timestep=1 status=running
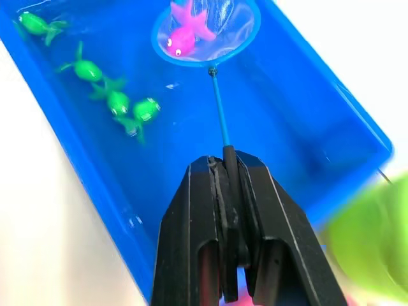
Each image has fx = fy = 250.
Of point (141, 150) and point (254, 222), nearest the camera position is point (254, 222).
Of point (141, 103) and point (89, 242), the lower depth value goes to point (89, 242).
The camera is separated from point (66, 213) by 18 centimetres.
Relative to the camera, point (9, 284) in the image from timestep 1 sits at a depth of 17 centimetres.
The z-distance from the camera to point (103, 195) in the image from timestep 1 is 15 centimetres.
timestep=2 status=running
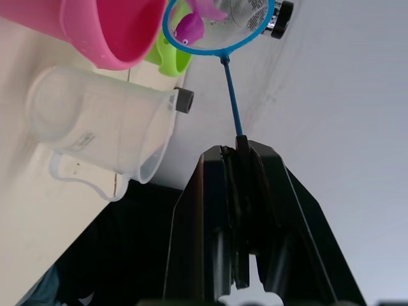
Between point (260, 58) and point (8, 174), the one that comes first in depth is point (8, 174).
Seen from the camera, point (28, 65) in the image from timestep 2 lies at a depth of 21 centimetres.
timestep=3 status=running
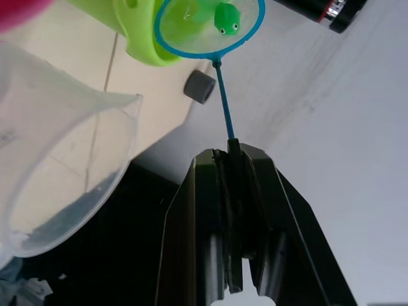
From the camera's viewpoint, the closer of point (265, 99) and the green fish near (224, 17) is the green fish near (224, 17).
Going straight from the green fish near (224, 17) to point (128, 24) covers 6 centimetres.
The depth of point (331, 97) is 53 centimetres.
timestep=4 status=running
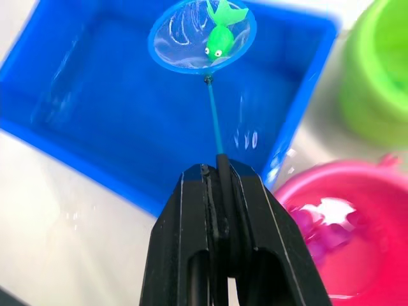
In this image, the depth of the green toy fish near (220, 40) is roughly 17 centimetres.
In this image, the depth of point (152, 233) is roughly 6 centimetres.
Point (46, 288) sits 26 centimetres from the camera.
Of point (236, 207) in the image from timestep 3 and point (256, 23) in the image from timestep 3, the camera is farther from point (256, 23) in the image from timestep 3.
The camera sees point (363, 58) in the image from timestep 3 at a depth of 48 centimetres.
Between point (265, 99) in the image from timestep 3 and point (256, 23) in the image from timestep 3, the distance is 44 centimetres.
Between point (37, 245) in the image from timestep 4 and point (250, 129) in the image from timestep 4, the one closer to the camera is point (250, 129) in the image from timestep 4.
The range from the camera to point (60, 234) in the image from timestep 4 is 27 centimetres.
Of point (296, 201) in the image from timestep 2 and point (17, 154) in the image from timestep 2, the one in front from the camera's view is point (296, 201) in the image from timestep 2.
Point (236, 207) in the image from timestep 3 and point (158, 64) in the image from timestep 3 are 14 centimetres apart.
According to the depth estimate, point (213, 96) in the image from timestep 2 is 75 centimetres from the camera.
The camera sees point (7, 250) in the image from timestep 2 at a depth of 26 centimetres.
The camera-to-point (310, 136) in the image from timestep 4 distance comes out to 23 centimetres.
